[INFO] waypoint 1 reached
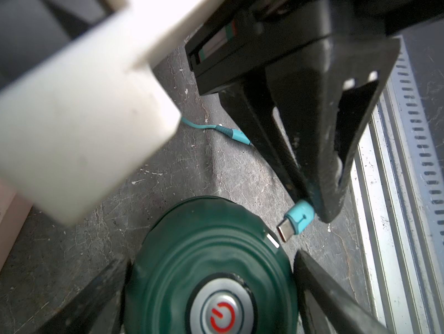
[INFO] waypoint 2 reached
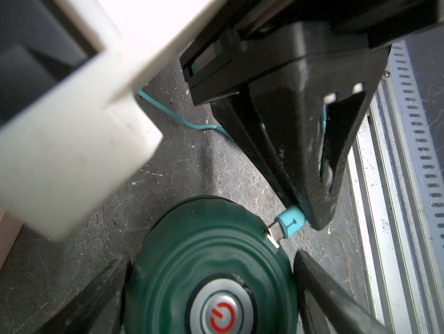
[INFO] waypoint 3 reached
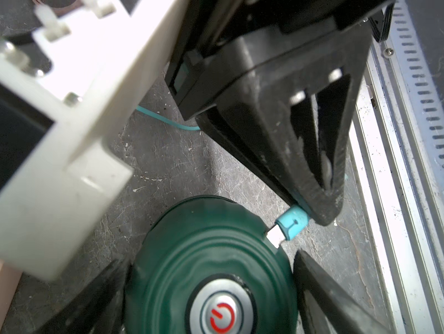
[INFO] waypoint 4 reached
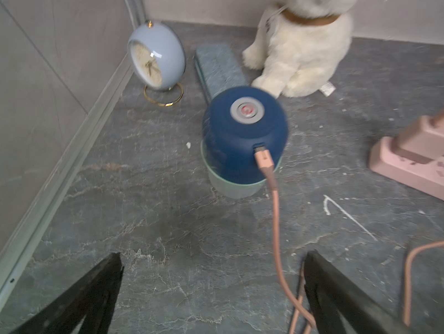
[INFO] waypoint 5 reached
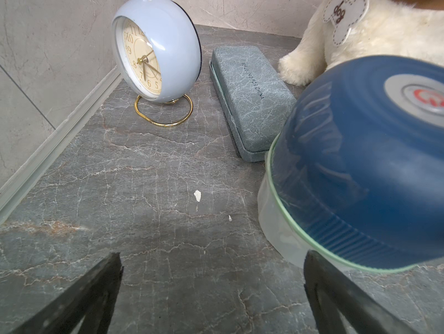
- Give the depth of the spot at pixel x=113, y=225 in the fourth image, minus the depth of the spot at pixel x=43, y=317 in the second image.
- 7.7cm
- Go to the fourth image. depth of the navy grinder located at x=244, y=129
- 15.7cm
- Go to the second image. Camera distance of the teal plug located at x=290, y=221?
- 9.4cm
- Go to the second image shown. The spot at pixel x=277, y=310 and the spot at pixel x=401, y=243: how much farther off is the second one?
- 15.6cm
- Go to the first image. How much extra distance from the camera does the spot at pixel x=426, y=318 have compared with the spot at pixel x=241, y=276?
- 13.4cm
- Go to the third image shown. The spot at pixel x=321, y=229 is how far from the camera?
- 20.4cm
